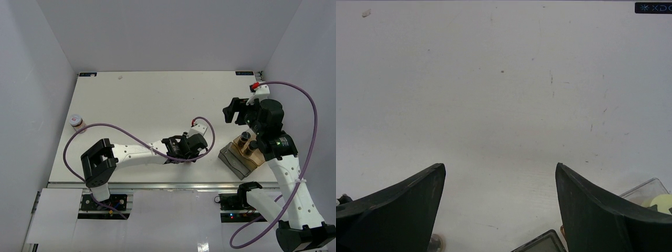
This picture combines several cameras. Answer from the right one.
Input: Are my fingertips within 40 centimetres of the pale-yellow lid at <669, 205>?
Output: Yes.
